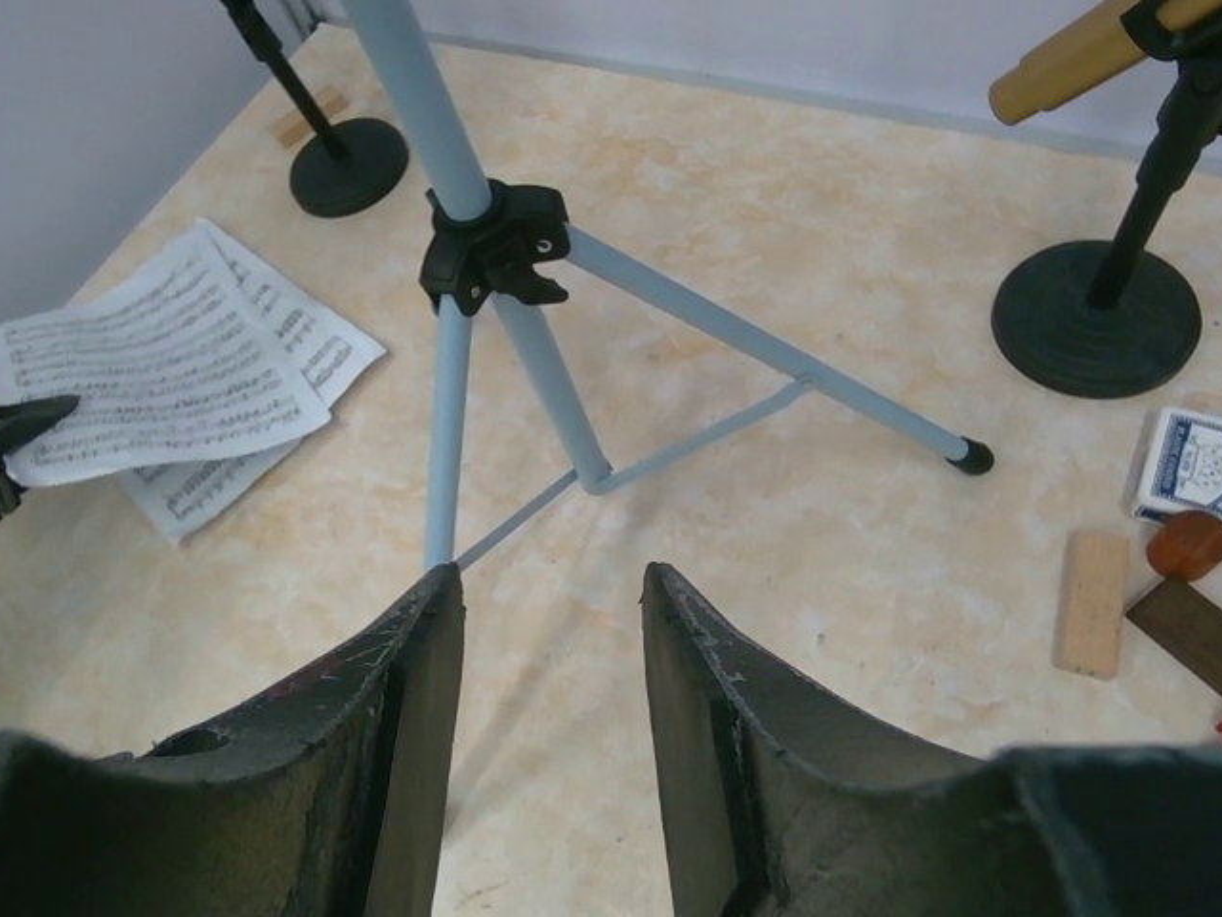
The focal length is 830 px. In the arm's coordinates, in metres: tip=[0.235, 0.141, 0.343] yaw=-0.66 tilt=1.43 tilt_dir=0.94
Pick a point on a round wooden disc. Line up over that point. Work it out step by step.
Round wooden disc: pixel (1190, 545)
Going straight down, the gripper lands at: (706, 836)
Error right in the picture ≈ 0.255 m
Error up in the picture ≈ 0.120 m
Picture right, in the arm's axes = (cos(yaw), sin(yaw)) = (cos(-0.66), sin(-0.66)) = (0.790, -0.613)
Picture up, in the arm's axes = (-sin(yaw), cos(yaw)) = (0.613, 0.790)
Move = error right × picture right + error up × picture up = 0.255 × (0.790, -0.613) + 0.120 × (0.613, 0.790) = (0.275, -0.062) m
Target = tip + move = (0.235, 0.141) + (0.275, -0.062) = (0.510, 0.079) m
Distance to move = √(0.275² + (-0.062)²) = 0.282 m
Lined up before the move (within 0.02 m)? 0.282 ≥ 0.02, so no
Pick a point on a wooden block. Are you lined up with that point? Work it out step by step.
Wooden block: pixel (1213, 644)
Going straight down, the gripper lands at: (706, 836)
Error right in the picture ≈ 0.256 m
Error up in the picture ≈ 0.075 m
Picture right, in the arm's axes = (cos(yaw), sin(yaw)) = (cos(-0.66), sin(-0.66)) = (0.790, -0.613)
Picture up, in the arm's axes = (-sin(yaw), cos(yaw)) = (0.613, 0.790)
Move = error right × picture right + error up × picture up = 0.256 × (0.790, -0.613) + 0.075 × (0.613, 0.790) = (0.248, -0.098) m
Target = tip + move = (0.235, 0.141) + (0.248, -0.098) = (0.483, 0.043) m
Distance to move = √(0.248² + (-0.098)²) = 0.267 m
Lined up (within 0.02 m)? 0.267 ≥ 0.02, so no
